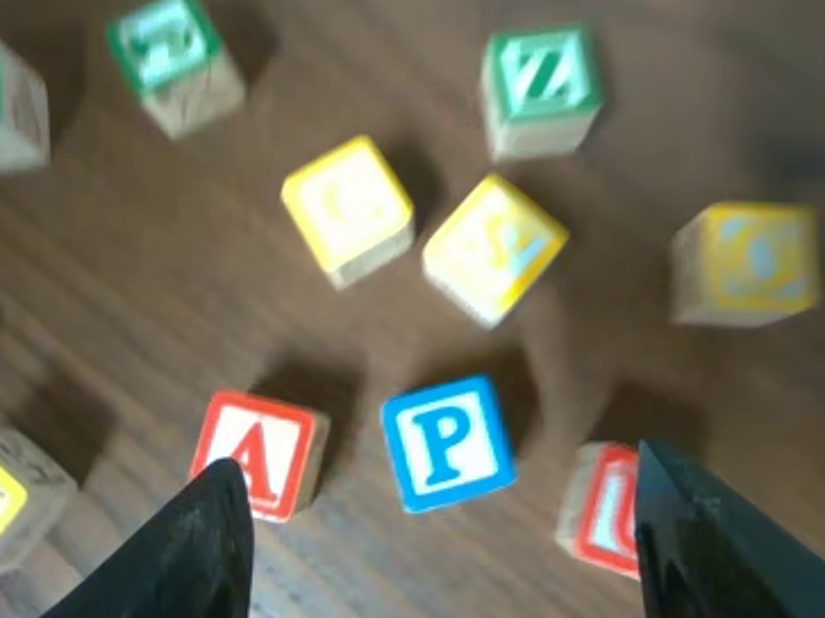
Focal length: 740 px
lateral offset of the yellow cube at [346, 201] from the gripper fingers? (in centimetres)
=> 2.3 centimetres to the left to line up with the yellow cube at [346, 201].
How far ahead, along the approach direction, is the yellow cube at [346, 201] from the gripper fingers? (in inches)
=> Approx. 5.1 inches.
